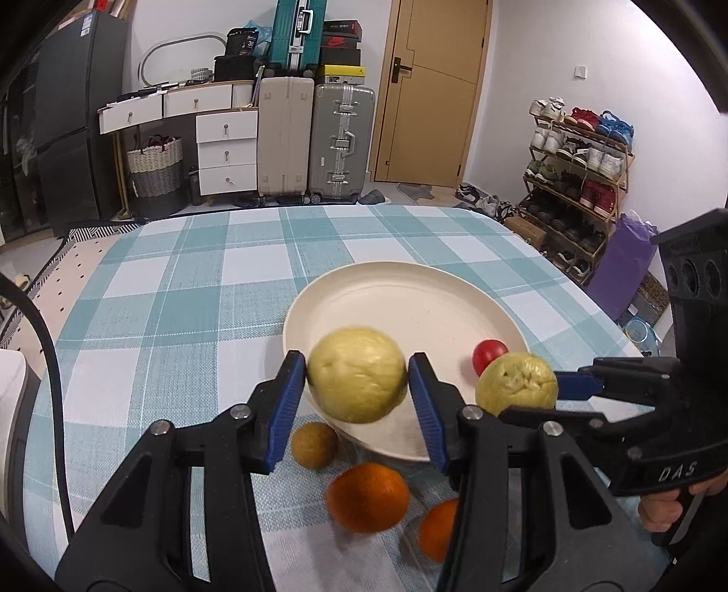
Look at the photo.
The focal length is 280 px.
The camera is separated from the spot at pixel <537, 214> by 1.63 m.
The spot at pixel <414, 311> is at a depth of 0.29 m.
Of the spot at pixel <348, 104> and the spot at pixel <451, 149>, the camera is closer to the spot at pixel <348, 104>.
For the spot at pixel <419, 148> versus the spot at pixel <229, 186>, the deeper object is the spot at pixel <419, 148>.
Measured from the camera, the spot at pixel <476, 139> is 2.28 m away.
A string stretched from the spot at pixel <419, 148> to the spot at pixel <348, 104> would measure 1.03 m.
